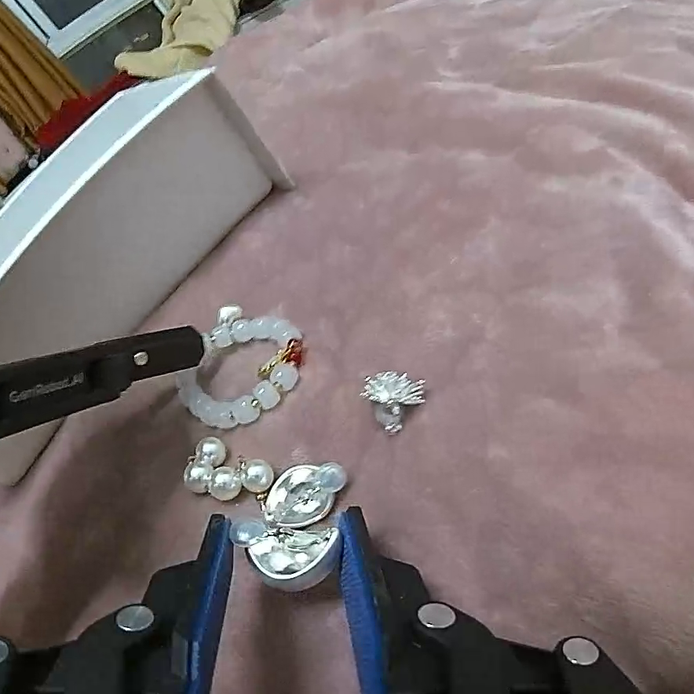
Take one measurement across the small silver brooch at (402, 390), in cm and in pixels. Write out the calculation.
True size ≈ 1.7 cm
Edges: (375, 409), (419, 380)
Size in pixels = sqrt((419 - 375)^2 + (409 - 380)^2) = 53 px
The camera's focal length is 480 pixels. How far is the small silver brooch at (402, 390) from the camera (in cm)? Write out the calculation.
Distance from the camera = focal length * true size / size in pixels = 480 * 1.7 / 53 = 15.4 cm
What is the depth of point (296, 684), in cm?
11.2
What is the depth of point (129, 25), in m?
1.717
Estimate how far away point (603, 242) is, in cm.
13.7
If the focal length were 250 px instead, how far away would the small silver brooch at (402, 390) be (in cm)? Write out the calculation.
Distance from the camera = focal length * true size / size in pixels = 250 * 1.7 / 53 = 8.0 cm
